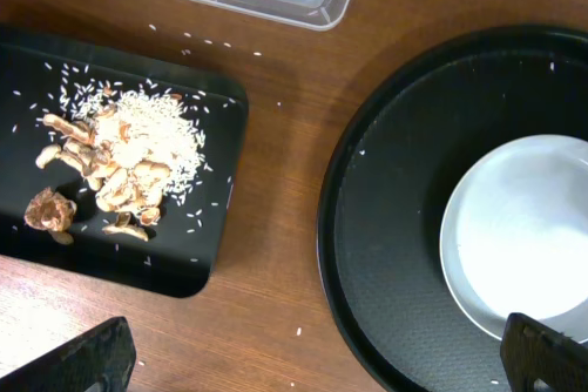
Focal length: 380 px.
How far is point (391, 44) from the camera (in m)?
0.347
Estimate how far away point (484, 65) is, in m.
0.343
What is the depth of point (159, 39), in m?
0.347
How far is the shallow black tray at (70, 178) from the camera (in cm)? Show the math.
Real size ≈ 19.6 cm
Edge pixels: (50, 264), (101, 47)
Size in the image = √((101 − 50)² + (264 − 47)²) = 223 px
Distance from the camera = focal length × real size ÷ size in the image = 380 × 19.6 ÷ 223 = 33.4 cm
